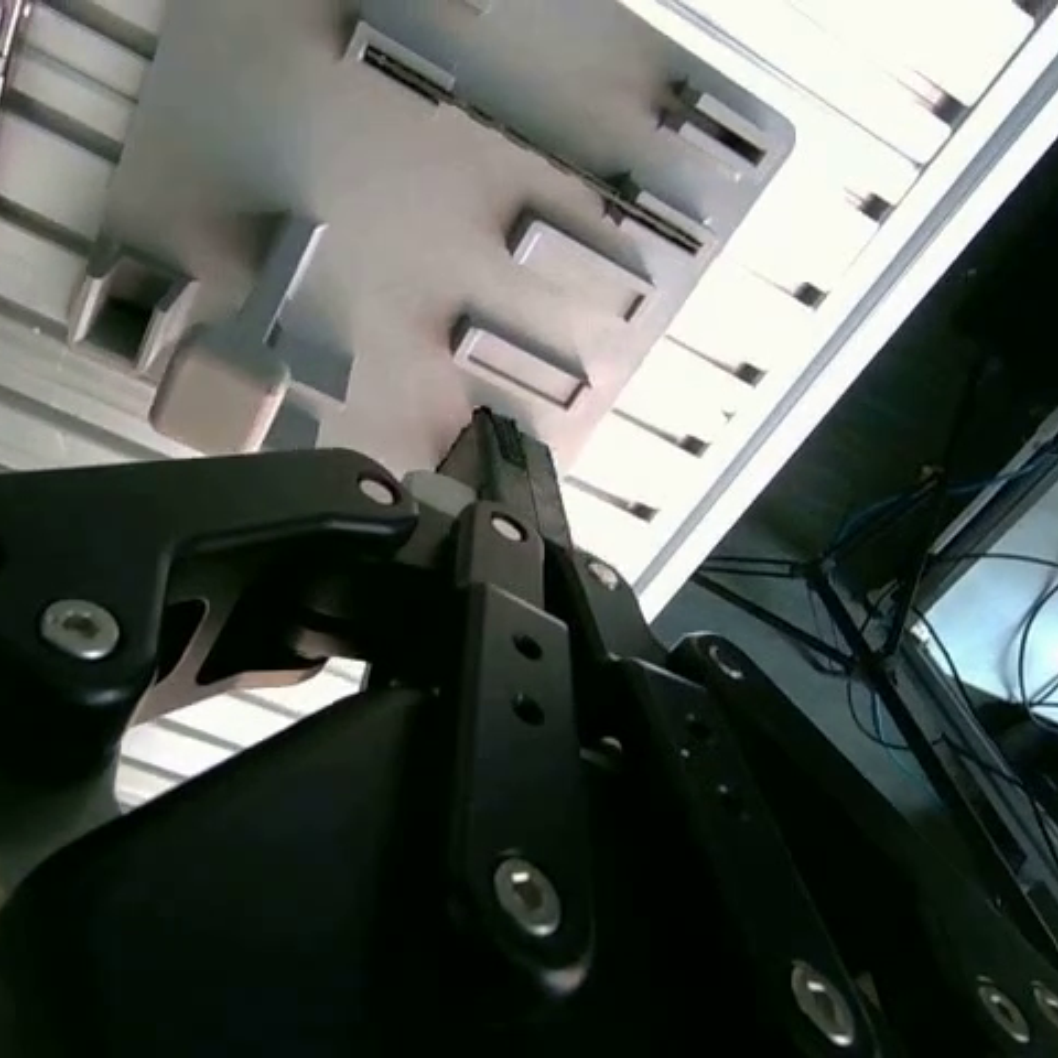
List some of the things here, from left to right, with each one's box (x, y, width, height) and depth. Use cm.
- gray plastic part: [68, 240, 130, 133], 33.7 cm
- gray plastic part: [150, 328, 141, 126], 22.2 cm
- gray plastic part: [454, 320, 137, 92], 35.8 cm
- gray plastic part: [509, 214, 146, 108], 33.4 cm
- gray plastic part: [663, 84, 106, 97], 29.7 cm

